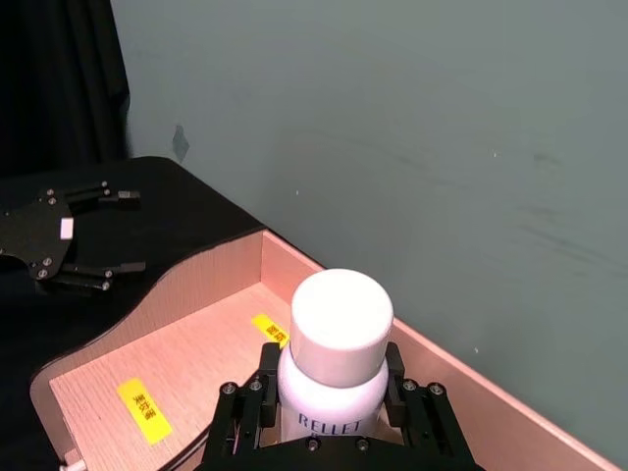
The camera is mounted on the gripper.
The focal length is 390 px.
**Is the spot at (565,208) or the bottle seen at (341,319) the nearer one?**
The bottle seen at (341,319)

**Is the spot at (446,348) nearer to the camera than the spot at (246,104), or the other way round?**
The spot at (446,348)

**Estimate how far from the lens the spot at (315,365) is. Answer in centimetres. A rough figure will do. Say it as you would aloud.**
Thirteen centimetres

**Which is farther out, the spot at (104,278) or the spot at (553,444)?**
The spot at (104,278)

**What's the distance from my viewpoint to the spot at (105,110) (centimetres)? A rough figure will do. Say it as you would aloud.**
Eighty-four centimetres

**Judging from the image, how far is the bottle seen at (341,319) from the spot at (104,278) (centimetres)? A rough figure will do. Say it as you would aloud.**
Twenty-three centimetres

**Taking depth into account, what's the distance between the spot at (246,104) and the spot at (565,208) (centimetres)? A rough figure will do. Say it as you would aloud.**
Forty-three centimetres

